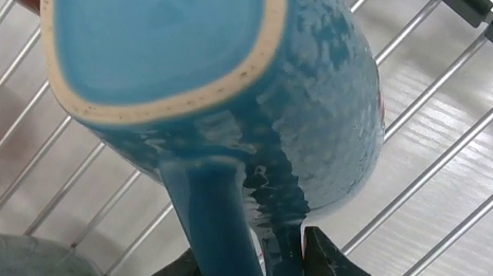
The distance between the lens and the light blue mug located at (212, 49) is 7 centimeters.
